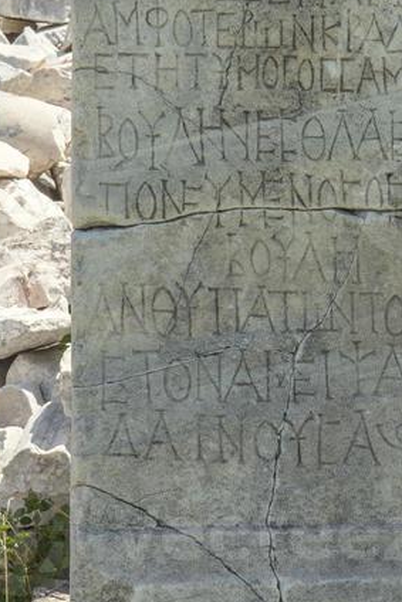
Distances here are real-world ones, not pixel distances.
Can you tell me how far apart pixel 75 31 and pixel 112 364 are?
55cm

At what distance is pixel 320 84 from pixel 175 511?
76 centimetres

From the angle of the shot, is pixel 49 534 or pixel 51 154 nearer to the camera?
pixel 49 534

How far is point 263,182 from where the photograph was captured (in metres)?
2.55

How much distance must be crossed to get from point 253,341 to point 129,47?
0.53 meters

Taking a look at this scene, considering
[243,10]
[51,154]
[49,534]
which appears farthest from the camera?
[51,154]

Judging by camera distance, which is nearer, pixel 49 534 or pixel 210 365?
pixel 210 365

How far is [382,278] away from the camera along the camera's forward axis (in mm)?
2588

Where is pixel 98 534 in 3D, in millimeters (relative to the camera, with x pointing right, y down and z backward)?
(-171, 391, -2679)

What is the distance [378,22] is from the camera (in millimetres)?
2486

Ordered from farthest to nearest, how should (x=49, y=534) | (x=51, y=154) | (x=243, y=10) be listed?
(x=51, y=154) → (x=49, y=534) → (x=243, y=10)

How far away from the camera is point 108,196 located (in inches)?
100

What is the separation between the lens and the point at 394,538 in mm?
2680

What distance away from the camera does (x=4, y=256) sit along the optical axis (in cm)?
482

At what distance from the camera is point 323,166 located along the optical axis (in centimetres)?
255

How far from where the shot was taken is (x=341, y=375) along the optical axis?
264 centimetres

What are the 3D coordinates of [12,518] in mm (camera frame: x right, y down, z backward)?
(-443, 512, -3768)

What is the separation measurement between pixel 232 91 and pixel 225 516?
0.72m

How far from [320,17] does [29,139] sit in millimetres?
3398

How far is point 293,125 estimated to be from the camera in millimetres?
2533

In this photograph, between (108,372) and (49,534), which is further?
(49,534)

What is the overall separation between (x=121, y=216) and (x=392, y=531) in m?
0.71

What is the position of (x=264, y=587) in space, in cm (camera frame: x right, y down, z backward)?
(11, 48, -268)
